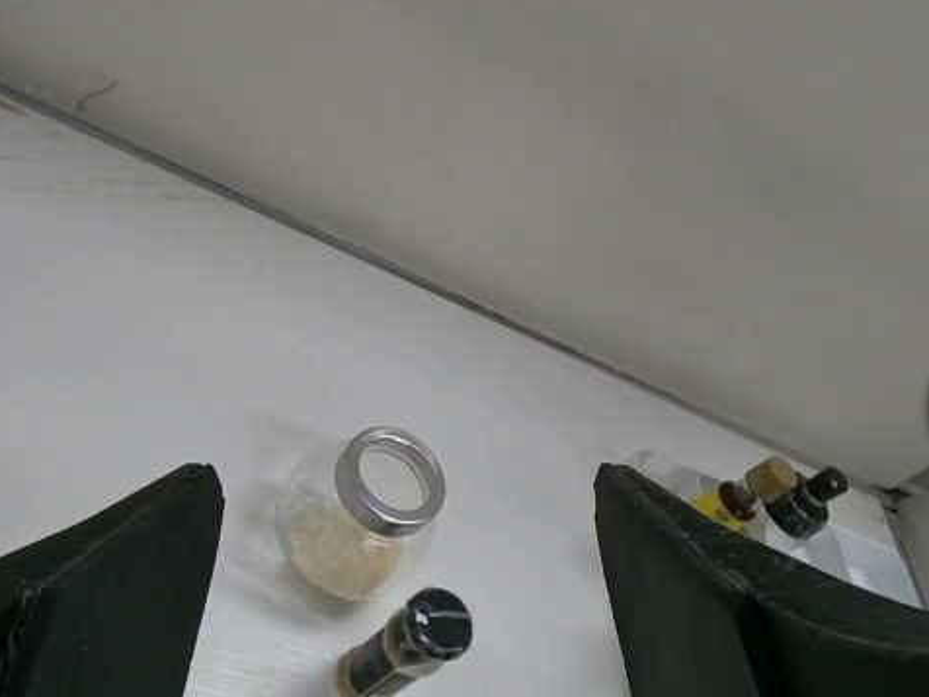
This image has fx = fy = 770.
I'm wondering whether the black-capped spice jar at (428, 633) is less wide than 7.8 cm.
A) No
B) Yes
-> B
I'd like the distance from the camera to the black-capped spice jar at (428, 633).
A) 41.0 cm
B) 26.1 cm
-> A
